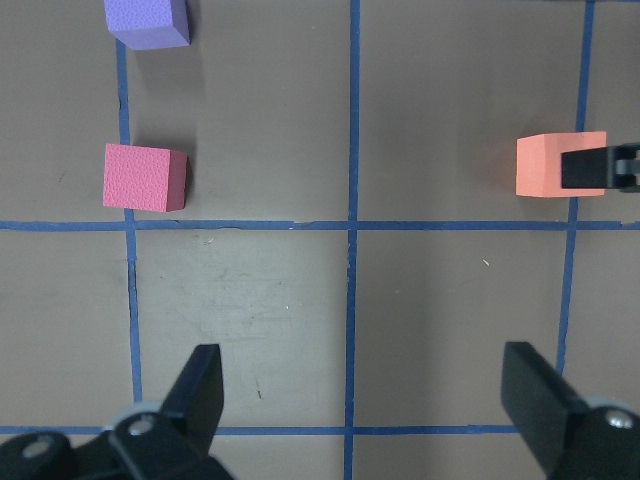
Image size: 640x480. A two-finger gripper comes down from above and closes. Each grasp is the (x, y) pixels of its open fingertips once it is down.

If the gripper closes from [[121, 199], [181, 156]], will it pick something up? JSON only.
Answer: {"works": false, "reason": "finger_hits_object"}

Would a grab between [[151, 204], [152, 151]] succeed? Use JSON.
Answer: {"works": false, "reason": "too_narrow"}

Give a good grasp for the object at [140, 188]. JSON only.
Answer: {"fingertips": [[146, 215], [156, 140]]}

